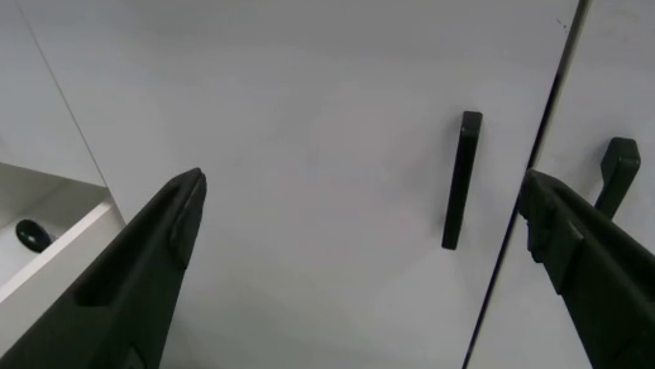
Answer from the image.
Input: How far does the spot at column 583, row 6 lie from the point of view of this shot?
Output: Around 0.200 m.
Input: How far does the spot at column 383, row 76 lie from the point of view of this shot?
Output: Around 0.257 m.
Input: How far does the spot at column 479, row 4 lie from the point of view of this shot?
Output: Around 0.213 m.
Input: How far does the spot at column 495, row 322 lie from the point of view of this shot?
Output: Around 0.338 m.
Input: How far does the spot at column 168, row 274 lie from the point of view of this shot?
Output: Around 0.097 m.
